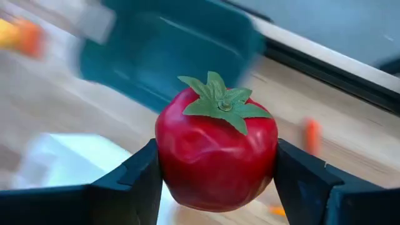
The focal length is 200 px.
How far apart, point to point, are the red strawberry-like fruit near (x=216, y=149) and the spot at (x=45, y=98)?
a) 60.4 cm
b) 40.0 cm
b)
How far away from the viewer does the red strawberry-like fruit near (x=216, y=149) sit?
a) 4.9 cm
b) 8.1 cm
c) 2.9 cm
b)
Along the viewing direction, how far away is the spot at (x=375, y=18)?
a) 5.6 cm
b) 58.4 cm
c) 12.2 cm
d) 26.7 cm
d)
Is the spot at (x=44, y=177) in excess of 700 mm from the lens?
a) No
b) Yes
a)
